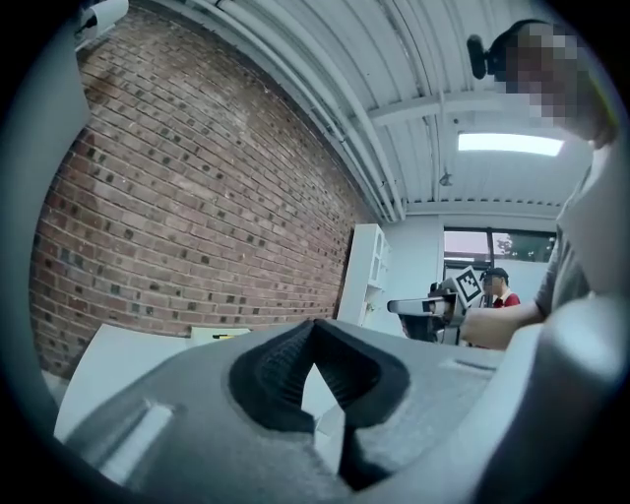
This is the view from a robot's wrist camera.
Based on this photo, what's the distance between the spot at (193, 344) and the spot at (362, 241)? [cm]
~161.5 cm
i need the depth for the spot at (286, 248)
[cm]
~101.2 cm
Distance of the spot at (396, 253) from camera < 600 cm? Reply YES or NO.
YES
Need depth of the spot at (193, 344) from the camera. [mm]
~509 mm
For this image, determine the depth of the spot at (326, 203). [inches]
~52.1 in
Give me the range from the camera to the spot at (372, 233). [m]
~1.537 m
